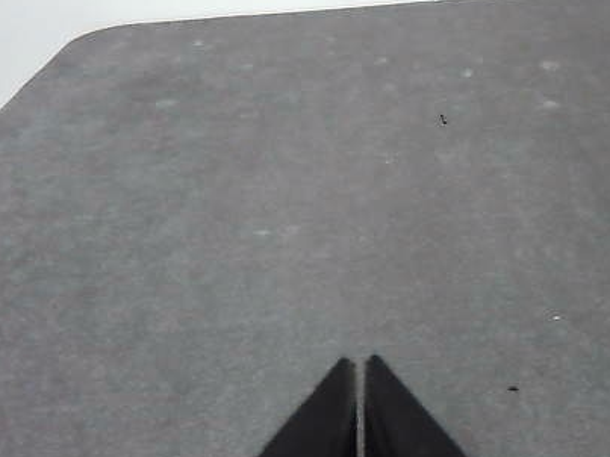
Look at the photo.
Operator: Estimate the true distance between point (65,230) and point (28,214). Measure in inches. Reply in plain English.
Robot: Point (65,230) and point (28,214) sit about 1.5 in from each other.
Operator: From the viewpoint of this shot, is point (127,294) under 7 in away? Return a boolean.
Robot: false
Operator: how far point (536,285) from point (532,410)
Measure in inches. Reply in plain English.
Robot: The segment joining point (536,285) and point (532,410) has a length of 3.0 in.
Operator: Please tell me the depth of point (158,239) as seen from the camera. Measure in inches. Reply in plain English.
Robot: The photo places point (158,239) at a depth of 15.2 in.
Operator: Which is nearest the camera out of point (65,230) and point (536,285)? Reply in plain English.
Robot: The nearer to the camera, of point (65,230) and point (536,285), is point (536,285).
